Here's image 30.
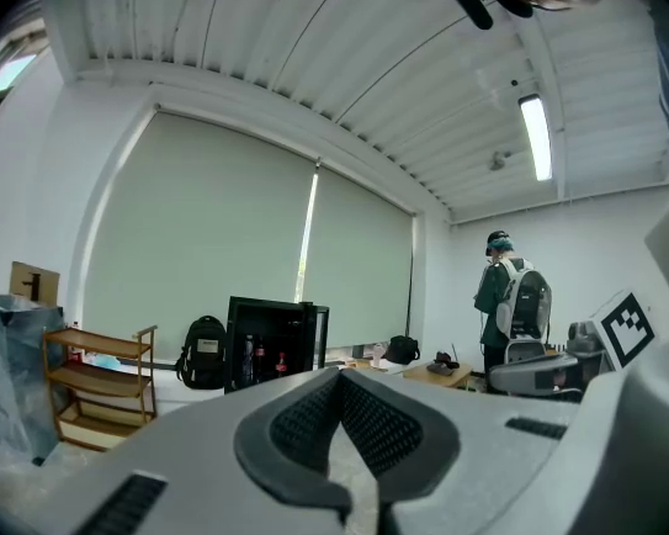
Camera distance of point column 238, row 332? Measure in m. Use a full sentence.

Point column 238, row 332 is at a depth of 0.79 meters.

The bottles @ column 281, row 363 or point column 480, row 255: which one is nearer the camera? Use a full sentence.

Between point column 480, row 255 and the bottles @ column 281, row 363, the nearer to the camera turns out to be the bottles @ column 281, row 363.

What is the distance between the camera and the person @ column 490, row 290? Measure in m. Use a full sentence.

Along the camera's viewing axis, the person @ column 490, row 290 is 1.03 meters out.

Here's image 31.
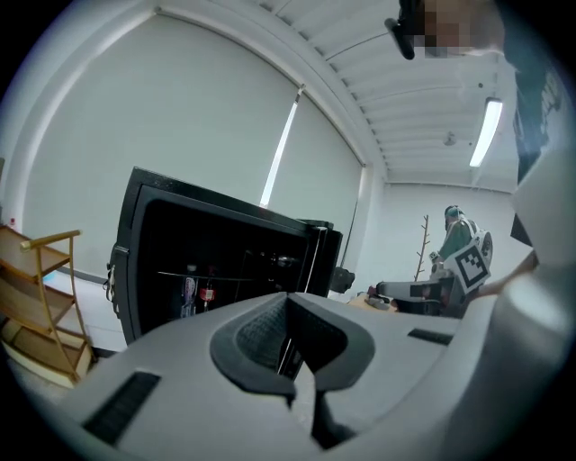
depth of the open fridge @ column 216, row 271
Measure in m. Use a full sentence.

The distance between the camera and the open fridge @ column 216, row 271 comes out to 0.44 meters.

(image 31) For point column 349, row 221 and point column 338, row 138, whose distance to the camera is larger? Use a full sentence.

Looking at point column 349, row 221 and point column 338, row 138, the one further back is point column 349, row 221.

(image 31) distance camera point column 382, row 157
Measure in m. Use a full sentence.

The picture puts point column 382, row 157 at a depth of 2.28 meters.

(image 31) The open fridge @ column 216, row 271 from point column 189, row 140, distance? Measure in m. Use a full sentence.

The estimated distance from point column 189, row 140 to the open fridge @ column 216, row 271 is 0.80 meters.

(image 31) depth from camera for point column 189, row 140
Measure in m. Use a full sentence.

The range from the camera to point column 189, row 140 is 0.65 meters.

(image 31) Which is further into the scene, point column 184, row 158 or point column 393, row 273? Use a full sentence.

Comparing point column 184, row 158 with point column 393, row 273, the object at greater depth is point column 393, row 273.

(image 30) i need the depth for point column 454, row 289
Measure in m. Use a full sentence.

The distance from the camera to point column 454, row 289 is 3.07 meters.

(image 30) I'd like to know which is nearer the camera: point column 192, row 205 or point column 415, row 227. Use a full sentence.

Of point column 192, row 205 and point column 415, row 227, the lower depth value goes to point column 192, row 205.

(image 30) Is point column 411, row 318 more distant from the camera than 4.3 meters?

no

